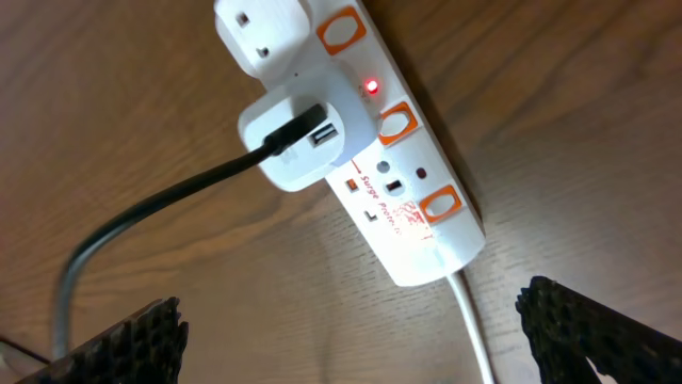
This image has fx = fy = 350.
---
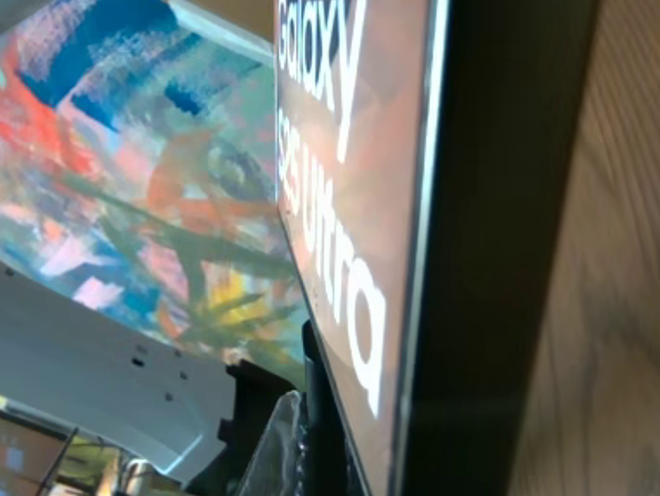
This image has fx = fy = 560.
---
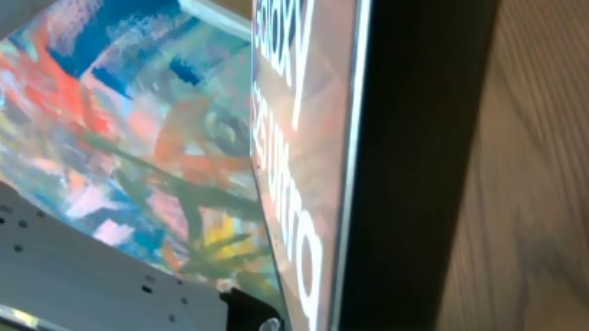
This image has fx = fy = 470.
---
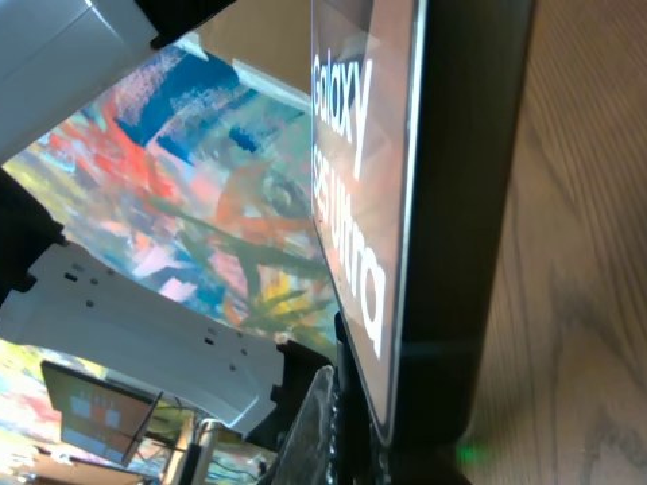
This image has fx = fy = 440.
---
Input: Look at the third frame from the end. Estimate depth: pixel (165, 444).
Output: 12.5 inches
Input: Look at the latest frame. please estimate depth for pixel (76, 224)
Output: 45.9 inches
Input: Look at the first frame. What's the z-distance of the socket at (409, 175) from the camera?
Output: 7.6 inches
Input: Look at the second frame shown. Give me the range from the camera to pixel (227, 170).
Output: 38.1 inches
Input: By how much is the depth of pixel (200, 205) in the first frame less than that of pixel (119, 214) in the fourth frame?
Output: 32.7 inches
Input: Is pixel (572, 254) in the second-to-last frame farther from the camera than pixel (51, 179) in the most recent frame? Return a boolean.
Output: false
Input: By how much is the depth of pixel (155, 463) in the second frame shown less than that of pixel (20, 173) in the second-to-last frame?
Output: 32.5 inches
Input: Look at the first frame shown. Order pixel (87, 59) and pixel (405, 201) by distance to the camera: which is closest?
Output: pixel (405, 201)
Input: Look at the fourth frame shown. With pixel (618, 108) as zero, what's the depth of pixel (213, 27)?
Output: 15.9 inches
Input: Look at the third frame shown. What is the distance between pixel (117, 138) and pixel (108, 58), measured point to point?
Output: 8.1 inches
